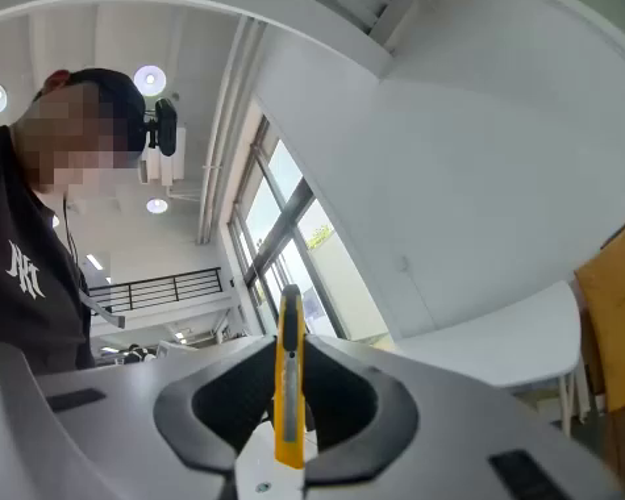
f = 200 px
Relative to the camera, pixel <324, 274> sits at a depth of 2.5 meters.
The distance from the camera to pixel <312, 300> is 2.8 meters.
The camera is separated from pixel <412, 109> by 1.1 meters.
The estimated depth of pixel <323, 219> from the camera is 2.4 meters.
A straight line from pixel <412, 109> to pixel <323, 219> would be 1.5 meters long.
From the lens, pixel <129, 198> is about 4.0 meters away.
